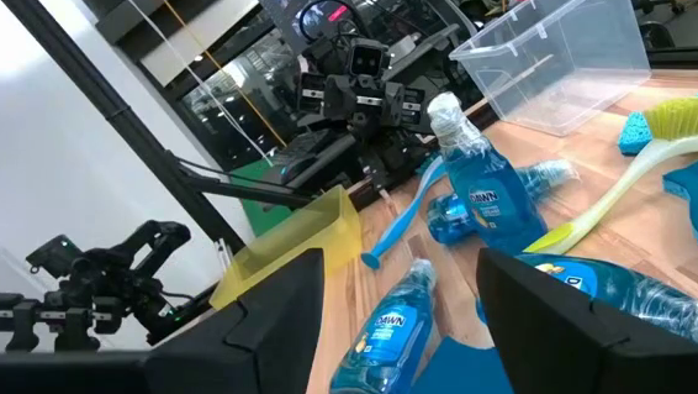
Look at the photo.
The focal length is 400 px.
Is the spot at <354, 79> less than 20 centimeters out from the lens? True or false?
=> false
Say how far the spot at <58, 148> is from the spot at <202, 226>.
=> The direct distance between the spot at <58, 148> and the spot at <202, 226> works out to 216.9 centimeters.
Is the spot at <672, 48> more remote from the camera than the spot at <58, 148>? True or false?
=> false
From the camera's viewpoint, is the spot at <675, 5> closer in than the spot at <202, 226>? True or false?
=> false
Quick one: how much further out is the spot at <132, 166> than the spot at <471, 138>?
=> Measured from the camera, the spot at <132, 166> sits behind the spot at <471, 138> by 232.5 centimeters.
How long would a straight line from the spot at <675, 5> to the spot at <471, 138> be?
=> The spot at <675, 5> and the spot at <471, 138> sit about 362.7 centimeters from each other.
Estimate how far the spot at <672, 48> lies from the spot at <354, 79> in the physical scene.
=> A straight line from the spot at <354, 79> to the spot at <672, 48> would be 42.3 centimeters long.
